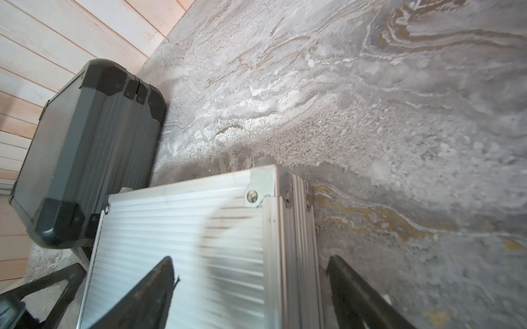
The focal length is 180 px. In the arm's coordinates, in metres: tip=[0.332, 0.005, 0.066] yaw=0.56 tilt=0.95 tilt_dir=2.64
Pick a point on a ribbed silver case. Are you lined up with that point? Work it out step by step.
Ribbed silver case: pixel (240, 247)
Going straight down, the gripper lands at: (254, 267)
Error right in the image: about -0.008 m
Error up in the image: about 0.008 m
Image right, in the arm's axes = (cos(yaw), sin(yaw)) = (cos(0.56), sin(0.56)) = (0.847, 0.531)
Image up, in the arm's axes = (-sin(yaw), cos(yaw)) = (-0.531, 0.847)
Move = error right * image right + error up * image up = -0.008 * (0.847, 0.531) + 0.008 * (-0.531, 0.847) = (-0.011, 0.003) m
Target = tip + move = (0.332, 0.005) + (-0.011, 0.003) = (0.321, 0.008) m
Distance to move = sqrt((-0.011)^2 + 0.003^2) = 0.011 m
Lined up (within 0.02 m)? 0.011 < 0.02, so yes
